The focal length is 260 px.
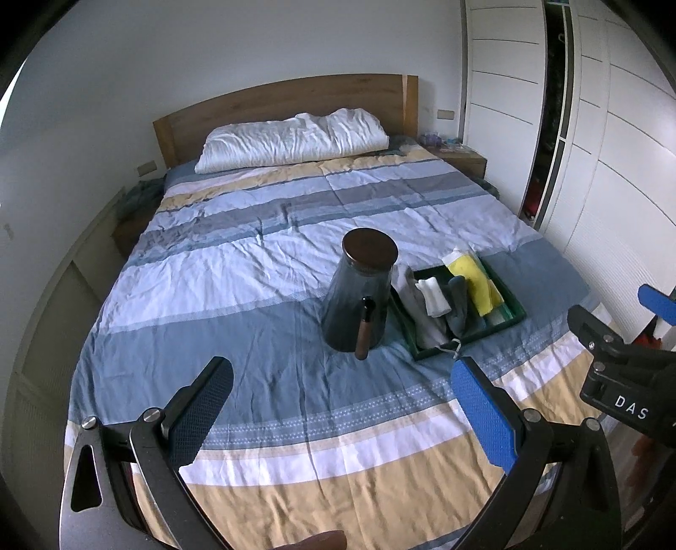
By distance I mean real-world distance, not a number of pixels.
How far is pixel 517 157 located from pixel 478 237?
1.209m

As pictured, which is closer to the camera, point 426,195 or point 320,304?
point 320,304

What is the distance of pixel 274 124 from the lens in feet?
4.154

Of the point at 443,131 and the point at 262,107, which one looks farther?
the point at 443,131

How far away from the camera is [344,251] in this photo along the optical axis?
385 mm

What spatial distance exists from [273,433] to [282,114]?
1774 millimetres

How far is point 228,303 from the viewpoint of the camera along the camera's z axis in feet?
2.071

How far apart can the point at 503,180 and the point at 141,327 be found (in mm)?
2224

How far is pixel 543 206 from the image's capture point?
1.301 m

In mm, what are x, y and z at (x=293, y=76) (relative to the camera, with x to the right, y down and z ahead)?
(-309, -1399, 1283)

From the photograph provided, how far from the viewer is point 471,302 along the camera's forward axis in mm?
545

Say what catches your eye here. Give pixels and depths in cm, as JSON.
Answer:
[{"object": "white rolled cloth", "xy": [434, 297], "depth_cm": 54.2}, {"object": "dark green tray", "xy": [512, 312], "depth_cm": 54.3}, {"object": "brown lid", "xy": [369, 248], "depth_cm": 39.0}, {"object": "light grey cloth", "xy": [407, 286], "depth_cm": 56.9}, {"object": "yellow cloth", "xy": [470, 281], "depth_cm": 55.6}]

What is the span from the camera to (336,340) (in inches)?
20.06

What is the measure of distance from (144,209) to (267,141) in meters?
1.010

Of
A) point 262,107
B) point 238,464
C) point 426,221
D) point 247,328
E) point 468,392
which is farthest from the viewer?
point 262,107

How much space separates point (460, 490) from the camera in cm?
30.9

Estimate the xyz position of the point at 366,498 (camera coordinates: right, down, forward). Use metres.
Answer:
(0.044, 0.343, 0.321)

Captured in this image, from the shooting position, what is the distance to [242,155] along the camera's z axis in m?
1.204
